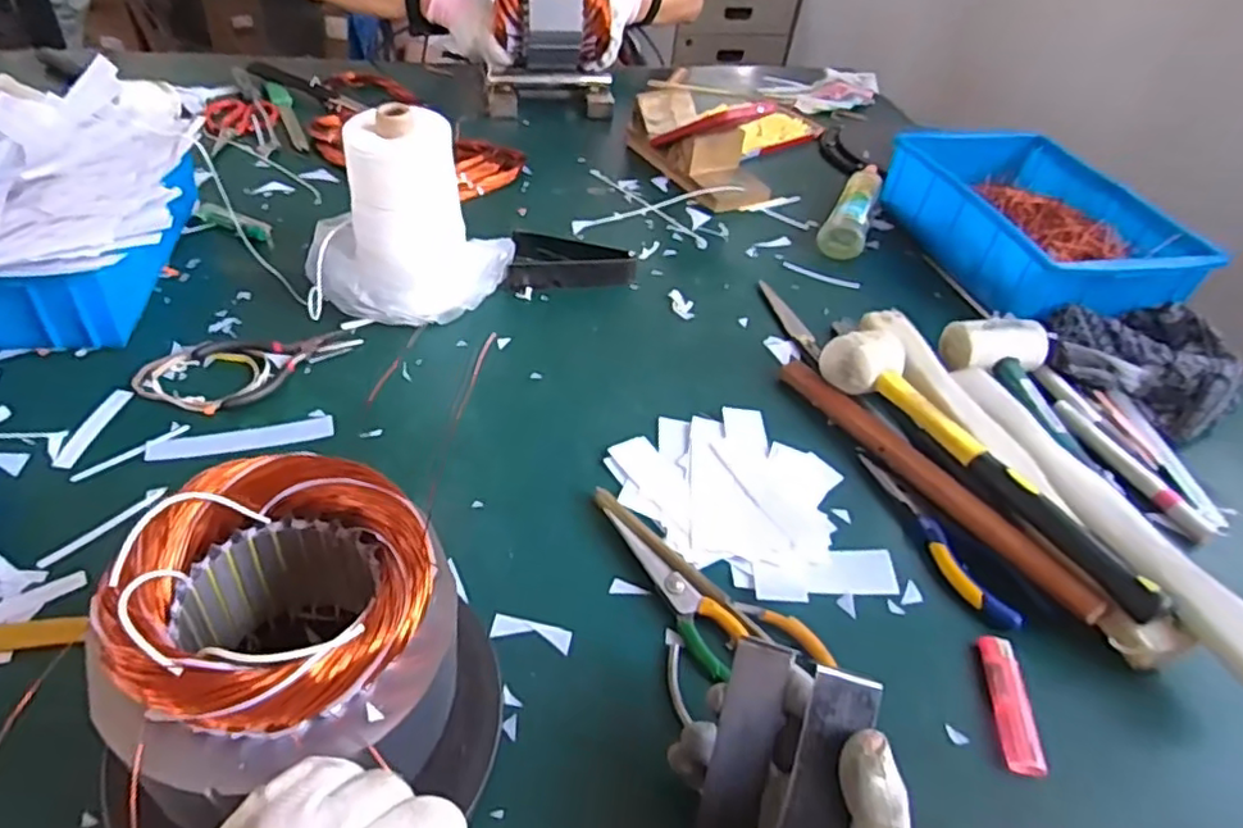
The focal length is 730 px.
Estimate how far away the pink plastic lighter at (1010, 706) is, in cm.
43.3
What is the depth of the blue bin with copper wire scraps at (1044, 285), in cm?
79.6
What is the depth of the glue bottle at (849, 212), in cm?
86.3
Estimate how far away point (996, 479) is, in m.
0.52
